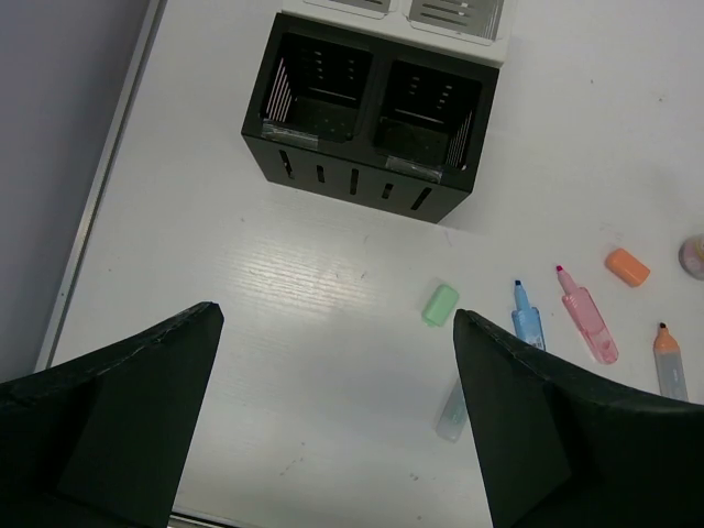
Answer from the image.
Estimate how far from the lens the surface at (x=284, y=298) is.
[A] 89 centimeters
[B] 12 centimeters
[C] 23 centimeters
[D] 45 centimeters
D
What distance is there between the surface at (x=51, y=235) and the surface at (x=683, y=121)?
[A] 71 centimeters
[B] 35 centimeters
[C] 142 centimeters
A
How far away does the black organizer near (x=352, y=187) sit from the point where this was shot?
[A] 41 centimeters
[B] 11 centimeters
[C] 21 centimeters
A
